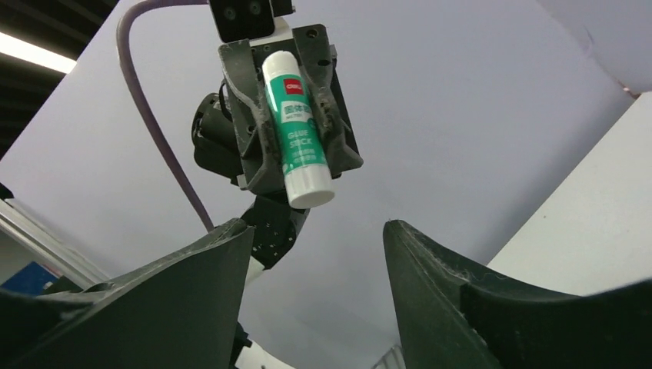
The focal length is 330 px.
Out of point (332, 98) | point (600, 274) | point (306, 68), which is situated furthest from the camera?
point (600, 274)

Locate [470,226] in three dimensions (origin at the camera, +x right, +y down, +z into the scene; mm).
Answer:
(324, 93, 731)

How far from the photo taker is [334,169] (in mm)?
189

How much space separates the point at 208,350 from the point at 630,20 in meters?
0.821

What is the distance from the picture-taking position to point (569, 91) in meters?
0.704

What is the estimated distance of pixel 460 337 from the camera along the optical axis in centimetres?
7.0

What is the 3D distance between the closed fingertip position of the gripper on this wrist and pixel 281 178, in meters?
0.041

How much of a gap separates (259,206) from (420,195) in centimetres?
49.0

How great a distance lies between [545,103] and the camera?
2.314 ft

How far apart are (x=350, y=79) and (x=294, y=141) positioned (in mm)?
575

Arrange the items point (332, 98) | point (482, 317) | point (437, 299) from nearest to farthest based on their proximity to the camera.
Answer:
point (482, 317), point (437, 299), point (332, 98)

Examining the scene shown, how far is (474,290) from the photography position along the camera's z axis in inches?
2.66

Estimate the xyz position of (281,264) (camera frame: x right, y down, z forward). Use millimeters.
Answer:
(-91, 176, 726)

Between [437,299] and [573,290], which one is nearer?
[437,299]

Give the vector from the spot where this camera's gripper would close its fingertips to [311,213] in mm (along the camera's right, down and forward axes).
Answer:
(-22, 44, 564)

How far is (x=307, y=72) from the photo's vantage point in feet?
0.654

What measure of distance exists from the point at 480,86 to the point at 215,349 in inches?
29.19

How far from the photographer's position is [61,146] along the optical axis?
2.254 feet

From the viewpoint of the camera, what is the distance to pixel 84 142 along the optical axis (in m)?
0.686

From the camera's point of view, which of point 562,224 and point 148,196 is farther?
point 148,196

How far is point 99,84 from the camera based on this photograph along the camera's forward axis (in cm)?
67.3

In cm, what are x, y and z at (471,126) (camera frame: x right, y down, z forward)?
(31.4, -12.2, 70.5)

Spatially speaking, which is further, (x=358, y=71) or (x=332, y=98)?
(x=358, y=71)

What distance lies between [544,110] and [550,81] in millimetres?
60

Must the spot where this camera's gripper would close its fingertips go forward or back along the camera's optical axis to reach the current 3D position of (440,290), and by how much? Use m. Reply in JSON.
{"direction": "back", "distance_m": 0.067}

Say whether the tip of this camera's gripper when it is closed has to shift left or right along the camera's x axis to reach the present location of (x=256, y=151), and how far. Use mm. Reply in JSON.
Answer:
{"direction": "left", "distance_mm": 37}

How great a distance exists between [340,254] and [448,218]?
247 millimetres
